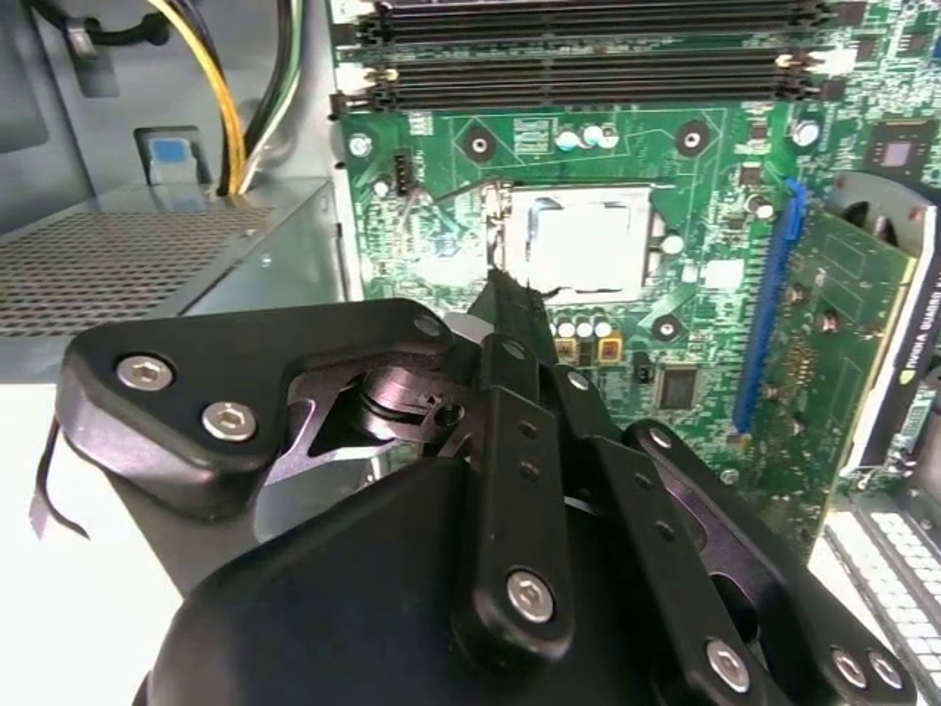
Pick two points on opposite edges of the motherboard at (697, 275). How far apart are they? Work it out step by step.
Physical size ≈ 18.2 cm
Edge pixels: (360, 275), (910, 275)
Apparent size = 910 − 360 = 550 px
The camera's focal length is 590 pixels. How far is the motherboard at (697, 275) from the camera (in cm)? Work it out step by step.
Distance = focal length × physical size / apparent size = 590 × 18.2 / 550 = 19.5 cm
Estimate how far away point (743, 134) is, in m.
0.204
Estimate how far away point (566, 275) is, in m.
0.226
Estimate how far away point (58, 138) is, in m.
0.220
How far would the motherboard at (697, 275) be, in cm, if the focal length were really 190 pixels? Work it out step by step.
Distance = focal length × physical size / apparent size = 190 × 18.2 / 550 = 6.3 cm
